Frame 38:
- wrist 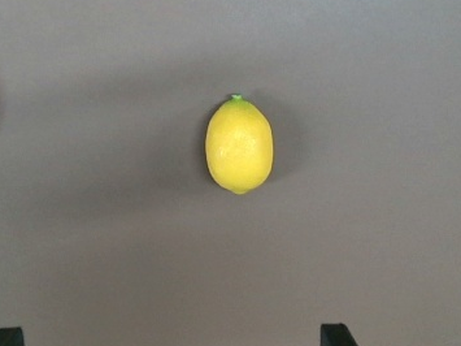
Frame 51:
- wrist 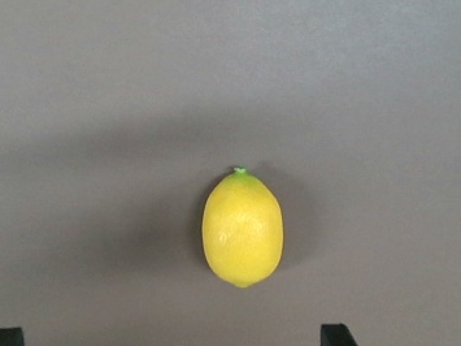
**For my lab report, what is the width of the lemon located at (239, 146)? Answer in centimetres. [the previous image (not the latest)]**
6.3

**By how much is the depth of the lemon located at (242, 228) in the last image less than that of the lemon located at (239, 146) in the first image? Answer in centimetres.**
7.8

